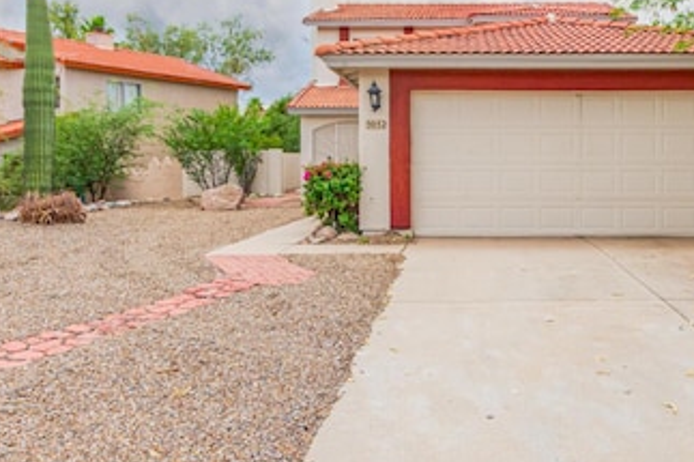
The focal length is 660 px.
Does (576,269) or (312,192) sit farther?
(312,192)

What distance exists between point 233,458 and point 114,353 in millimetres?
1788

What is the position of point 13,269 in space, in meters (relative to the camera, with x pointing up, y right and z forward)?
(-0.35, -3.44, 7.58)

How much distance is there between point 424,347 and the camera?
4641mm

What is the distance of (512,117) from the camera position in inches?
368

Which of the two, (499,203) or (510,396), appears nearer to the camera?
(510,396)

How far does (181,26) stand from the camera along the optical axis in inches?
1344

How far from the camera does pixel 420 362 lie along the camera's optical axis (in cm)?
434

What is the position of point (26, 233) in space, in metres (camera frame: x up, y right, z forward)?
(0.04, -4.63, 10.52)

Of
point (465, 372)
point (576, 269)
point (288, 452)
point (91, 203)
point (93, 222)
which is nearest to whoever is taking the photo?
point (288, 452)

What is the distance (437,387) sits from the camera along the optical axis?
3887mm

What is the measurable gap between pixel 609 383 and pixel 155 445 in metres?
2.43

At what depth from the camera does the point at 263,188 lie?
60.2 ft

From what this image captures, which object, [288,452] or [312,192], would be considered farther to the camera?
[312,192]

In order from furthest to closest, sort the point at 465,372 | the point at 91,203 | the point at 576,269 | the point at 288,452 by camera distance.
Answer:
the point at 91,203 > the point at 576,269 > the point at 465,372 > the point at 288,452

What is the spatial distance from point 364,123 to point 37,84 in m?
6.33

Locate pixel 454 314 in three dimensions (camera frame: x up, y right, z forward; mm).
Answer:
(-675, 907, 5440)

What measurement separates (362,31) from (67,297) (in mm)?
18700

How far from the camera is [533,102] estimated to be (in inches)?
364

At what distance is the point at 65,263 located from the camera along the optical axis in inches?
314

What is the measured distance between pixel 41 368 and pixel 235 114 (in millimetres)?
12431

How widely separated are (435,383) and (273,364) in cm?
104

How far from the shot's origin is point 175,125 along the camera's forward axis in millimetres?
16601
